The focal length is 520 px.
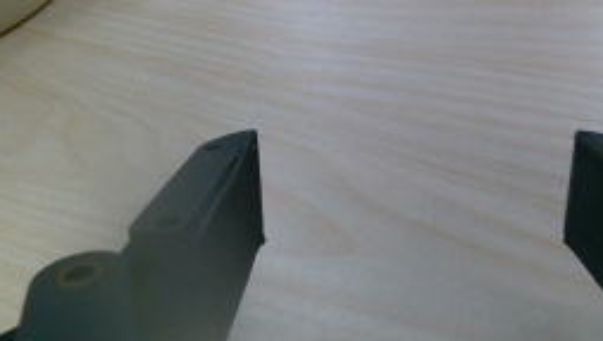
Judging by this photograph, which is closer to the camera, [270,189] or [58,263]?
[58,263]

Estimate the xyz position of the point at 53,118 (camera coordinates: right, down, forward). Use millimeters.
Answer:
(-91, -20, 204)

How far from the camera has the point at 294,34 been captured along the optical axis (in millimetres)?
211

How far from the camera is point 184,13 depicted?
0.773ft

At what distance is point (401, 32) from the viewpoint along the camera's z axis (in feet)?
0.652

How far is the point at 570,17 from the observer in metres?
0.185

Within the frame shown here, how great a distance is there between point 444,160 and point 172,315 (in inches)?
4.07

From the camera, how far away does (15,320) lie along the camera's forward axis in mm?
152

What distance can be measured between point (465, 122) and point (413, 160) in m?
0.023

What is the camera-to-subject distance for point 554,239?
0.131 m

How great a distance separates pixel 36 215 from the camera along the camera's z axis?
0.174 meters

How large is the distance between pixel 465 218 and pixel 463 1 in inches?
4.21

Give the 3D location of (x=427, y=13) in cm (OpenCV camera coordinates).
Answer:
(5.2, -6.4, 20.3)

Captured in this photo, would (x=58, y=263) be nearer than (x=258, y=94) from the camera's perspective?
Yes

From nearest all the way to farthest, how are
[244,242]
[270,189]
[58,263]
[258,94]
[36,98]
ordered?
1. [58,263]
2. [244,242]
3. [270,189]
4. [258,94]
5. [36,98]

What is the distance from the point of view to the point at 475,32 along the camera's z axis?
19.1 cm

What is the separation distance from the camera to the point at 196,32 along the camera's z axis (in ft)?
0.734

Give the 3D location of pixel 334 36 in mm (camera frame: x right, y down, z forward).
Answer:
(14, -53, 204)

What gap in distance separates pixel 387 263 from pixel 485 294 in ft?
0.086

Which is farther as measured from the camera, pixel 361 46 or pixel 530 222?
pixel 361 46

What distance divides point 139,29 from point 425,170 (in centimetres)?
14.7

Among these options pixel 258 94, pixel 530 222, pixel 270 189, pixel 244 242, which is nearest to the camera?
pixel 244 242
